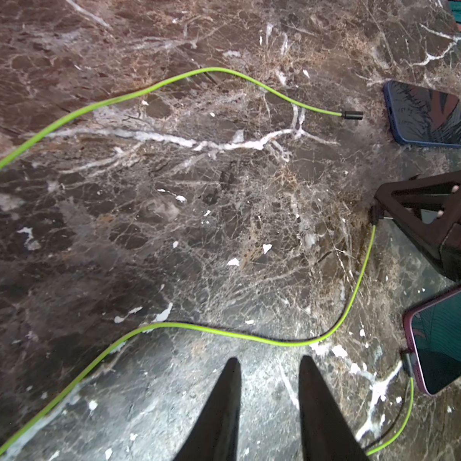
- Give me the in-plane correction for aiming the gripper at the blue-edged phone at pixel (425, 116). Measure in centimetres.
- 19.3 centimeters right and 5.4 centimeters up.
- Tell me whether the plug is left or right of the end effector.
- Right.
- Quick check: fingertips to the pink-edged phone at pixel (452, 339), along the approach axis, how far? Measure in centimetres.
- ~12.2 centimeters.
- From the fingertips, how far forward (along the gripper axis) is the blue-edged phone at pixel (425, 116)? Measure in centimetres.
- ~27.6 centimeters.
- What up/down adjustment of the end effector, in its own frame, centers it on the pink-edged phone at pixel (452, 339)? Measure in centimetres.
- 12.9 centimeters down.
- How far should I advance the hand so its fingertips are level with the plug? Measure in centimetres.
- ~9.4 centimeters.
